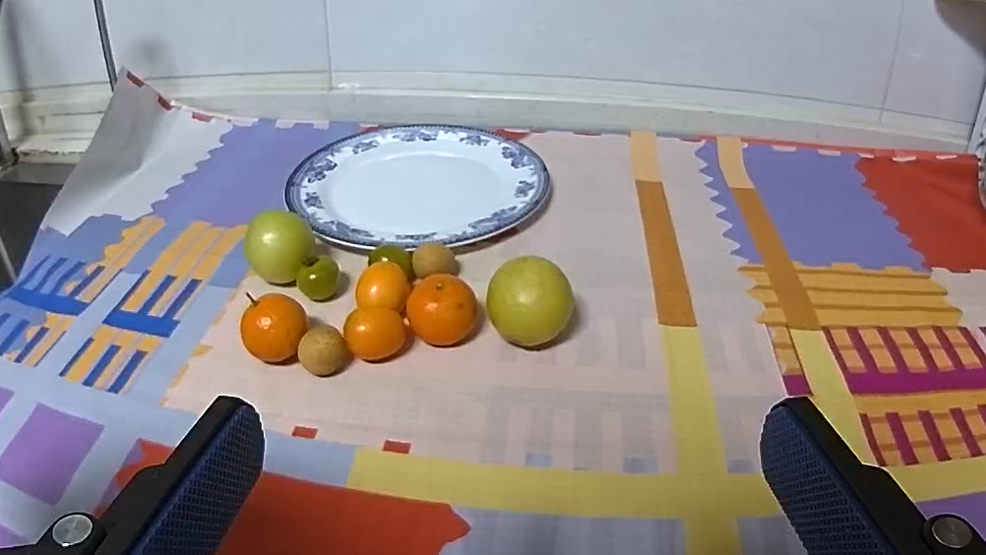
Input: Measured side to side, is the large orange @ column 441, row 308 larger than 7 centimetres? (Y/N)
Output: N
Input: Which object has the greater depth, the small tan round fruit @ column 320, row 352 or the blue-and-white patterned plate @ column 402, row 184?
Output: My answer is the blue-and-white patterned plate.
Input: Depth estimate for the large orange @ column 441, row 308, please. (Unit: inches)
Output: The depth is 13.3 inches.
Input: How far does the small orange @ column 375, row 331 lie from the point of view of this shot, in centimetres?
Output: Looks like 32.7 centimetres.
